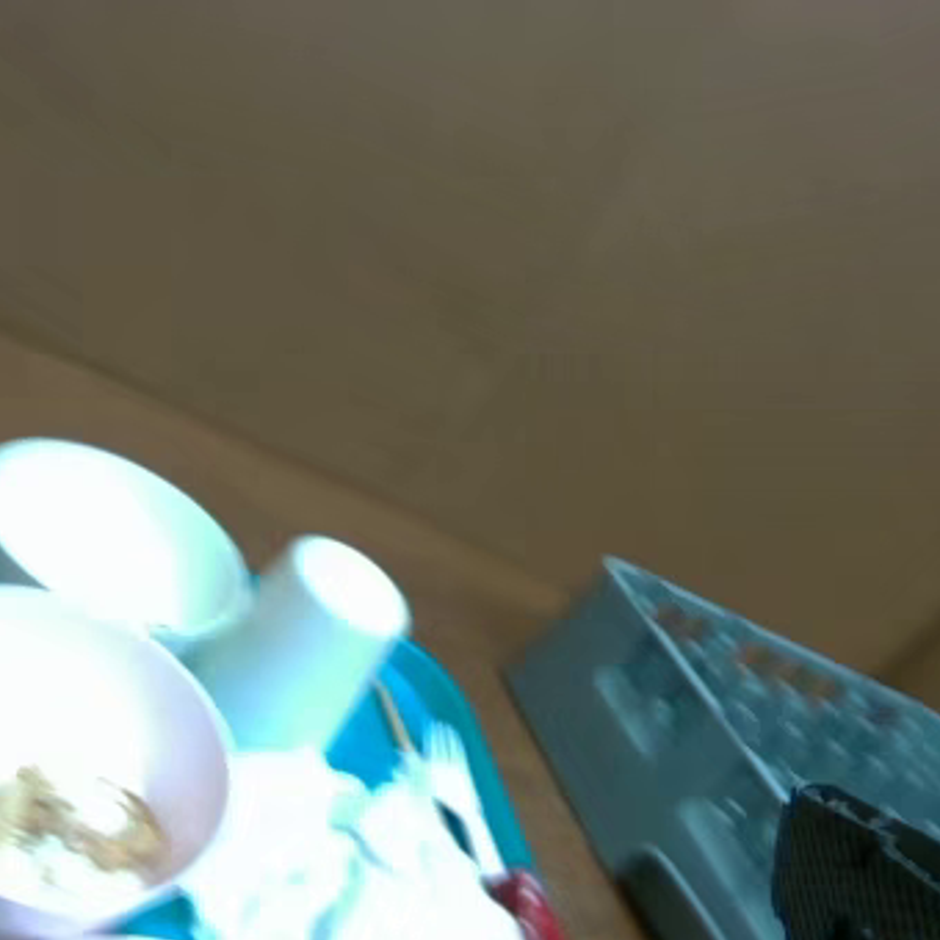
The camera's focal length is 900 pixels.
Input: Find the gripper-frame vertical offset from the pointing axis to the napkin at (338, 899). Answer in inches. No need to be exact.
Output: It's 7 inches down.
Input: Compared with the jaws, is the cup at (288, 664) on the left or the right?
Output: That's left.
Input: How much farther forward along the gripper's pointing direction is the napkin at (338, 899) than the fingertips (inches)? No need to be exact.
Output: I'd say 6 inches.
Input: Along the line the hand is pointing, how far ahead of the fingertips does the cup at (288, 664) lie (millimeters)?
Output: The cup at (288, 664): 222 millimeters.
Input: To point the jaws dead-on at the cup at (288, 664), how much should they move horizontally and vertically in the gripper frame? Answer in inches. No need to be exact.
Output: You'd move 1 inch left and 6 inches down.
